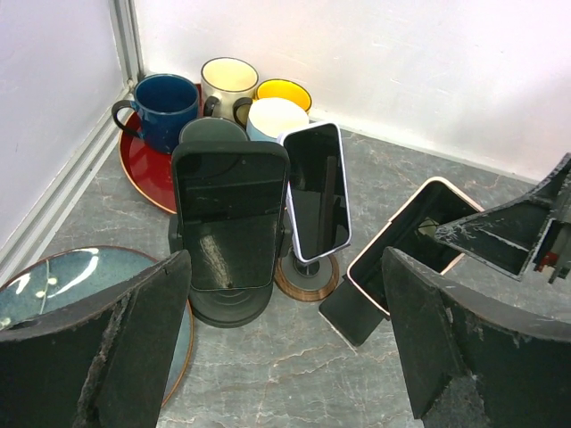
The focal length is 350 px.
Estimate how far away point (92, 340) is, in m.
0.08
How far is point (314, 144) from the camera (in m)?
0.36
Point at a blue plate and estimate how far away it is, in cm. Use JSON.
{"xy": [72, 275], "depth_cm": 39.5}
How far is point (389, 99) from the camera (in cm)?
64.3
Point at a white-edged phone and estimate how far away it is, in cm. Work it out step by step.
Location: (318, 195)
Endpoints: (307, 125), (325, 255)
Apparent size = √((325 - 307)² + (255 - 125)²) = 131 px
True size ≈ 15.1 cm
Distance = focal length × true size / apparent size = 350 × 15.1 / 131 = 40.3 cm
